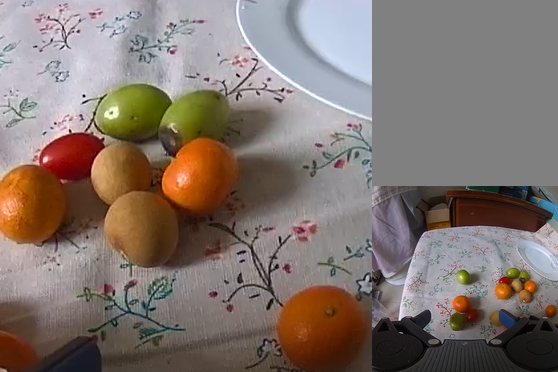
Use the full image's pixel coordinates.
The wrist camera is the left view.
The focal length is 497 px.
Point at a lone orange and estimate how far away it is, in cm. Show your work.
Pixel: (321, 328)
Opposite edges: (276, 329), (367, 329)
Span in pixels = 367 − 276 = 91 px
Physical span ≈ 3.0 cm
Depth = focal length × physical span ÷ span in pixels = 497 × 3.0 ÷ 91 = 16.4 cm
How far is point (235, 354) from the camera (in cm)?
17.1
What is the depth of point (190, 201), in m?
0.189
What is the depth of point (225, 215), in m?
0.207
